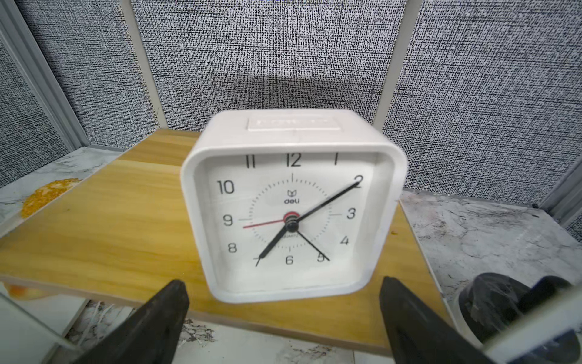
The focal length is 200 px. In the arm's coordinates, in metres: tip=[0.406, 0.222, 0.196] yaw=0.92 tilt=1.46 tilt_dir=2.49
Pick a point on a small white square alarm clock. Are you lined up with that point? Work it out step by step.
Small white square alarm clock: pixel (293, 205)
Spot straight below the gripper: (284, 319)
Offset right in the image ≈ 0.004 m
Offset up in the image ≈ 0.023 m
Image right, in the arm's axes = (cos(yaw), sin(yaw)) = (cos(0.92), sin(0.92)) = (0.606, 0.796)
Image up, in the arm's axes = (-sin(yaw), cos(yaw)) = (-0.796, 0.606)
Move = offset right × image right + offset up × image up = 0.004 × (0.606, 0.796) + 0.023 × (-0.796, 0.606) = (-0.016, 0.017) m
Goal = tip + move = (0.406, 0.222) + (-0.016, 0.017) = (0.390, 0.239) m
Distance to move = √((-0.016)² + 0.017²) = 0.023 m
Lined up (within 0.02 m)? 0.023 ≥ 0.02, so no
